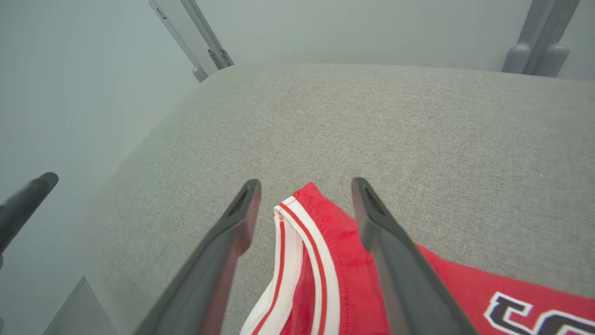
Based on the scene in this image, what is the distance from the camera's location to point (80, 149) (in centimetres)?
56.2

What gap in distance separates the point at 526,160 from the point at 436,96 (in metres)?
0.11

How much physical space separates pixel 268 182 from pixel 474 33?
1.404ft

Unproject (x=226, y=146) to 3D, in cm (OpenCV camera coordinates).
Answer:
(-10.2, -2.9, 33.2)

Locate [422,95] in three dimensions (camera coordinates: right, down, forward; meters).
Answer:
(0.155, -0.088, 0.276)

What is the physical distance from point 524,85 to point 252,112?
1.142 feet

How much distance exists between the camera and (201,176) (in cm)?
31.5

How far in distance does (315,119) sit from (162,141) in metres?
0.29

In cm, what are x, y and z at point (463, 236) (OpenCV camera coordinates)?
(13.5, 5.6, 18.0)

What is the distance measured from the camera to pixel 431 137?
23.5 centimetres

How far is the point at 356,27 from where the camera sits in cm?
47.4

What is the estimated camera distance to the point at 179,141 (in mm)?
391

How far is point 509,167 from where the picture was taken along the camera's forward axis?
0.20 meters

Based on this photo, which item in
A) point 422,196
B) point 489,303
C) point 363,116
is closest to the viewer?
point 489,303

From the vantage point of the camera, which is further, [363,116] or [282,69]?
[282,69]

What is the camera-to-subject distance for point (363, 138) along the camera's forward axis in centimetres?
26.1

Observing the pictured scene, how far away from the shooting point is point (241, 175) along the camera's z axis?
0.945ft

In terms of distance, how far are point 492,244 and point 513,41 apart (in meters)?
0.38

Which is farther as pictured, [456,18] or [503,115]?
[456,18]

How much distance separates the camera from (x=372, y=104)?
0.29m

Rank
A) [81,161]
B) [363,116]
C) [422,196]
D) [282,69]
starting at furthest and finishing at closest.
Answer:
1. [81,161]
2. [282,69]
3. [363,116]
4. [422,196]

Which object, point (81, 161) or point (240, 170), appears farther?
point (81, 161)

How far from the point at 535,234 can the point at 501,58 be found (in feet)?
1.21
